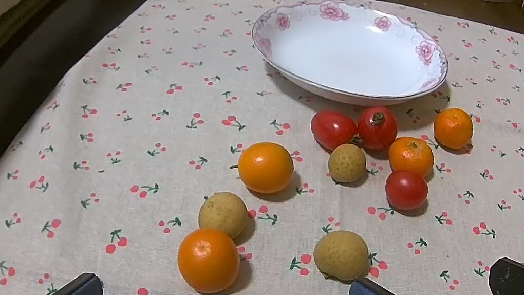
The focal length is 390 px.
The real width of the tan round fruit near (342, 254) is roughly 31 millimeters.
Depth comparison of the cherry-print cloth and the tan round fruit near (342, 254): the farther is the cherry-print cloth.
The red fruit near (333, 129) sits 262 millimeters from the camera.
